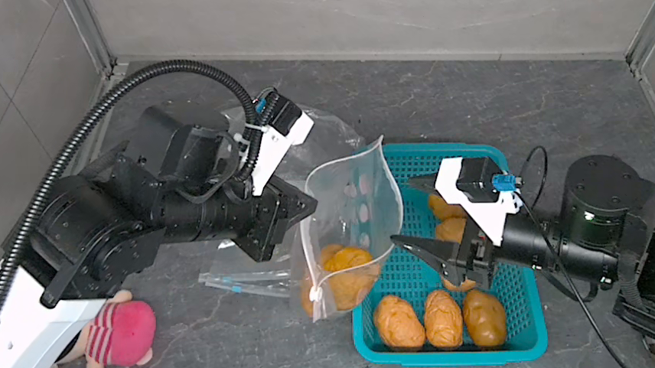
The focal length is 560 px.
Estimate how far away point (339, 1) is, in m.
1.172
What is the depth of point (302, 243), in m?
0.602
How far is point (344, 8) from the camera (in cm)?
117.7
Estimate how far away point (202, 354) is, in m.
0.841
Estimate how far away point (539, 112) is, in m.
1.151
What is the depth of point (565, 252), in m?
0.494
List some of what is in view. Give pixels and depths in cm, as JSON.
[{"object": "potato", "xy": [442, 320], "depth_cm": 81.5}, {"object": "potato", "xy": [483, 316], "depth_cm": 82.5}]
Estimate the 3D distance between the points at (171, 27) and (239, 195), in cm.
80.2
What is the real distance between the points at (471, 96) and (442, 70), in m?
0.093
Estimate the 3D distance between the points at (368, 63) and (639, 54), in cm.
61.1
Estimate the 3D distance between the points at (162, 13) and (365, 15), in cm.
42.4
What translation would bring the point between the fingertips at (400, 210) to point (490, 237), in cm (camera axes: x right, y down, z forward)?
7.5, 1.1, -7.2
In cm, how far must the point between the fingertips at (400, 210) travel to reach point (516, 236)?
12.0
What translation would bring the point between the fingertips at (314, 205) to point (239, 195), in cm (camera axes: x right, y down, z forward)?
-6.2, -2.7, -10.0
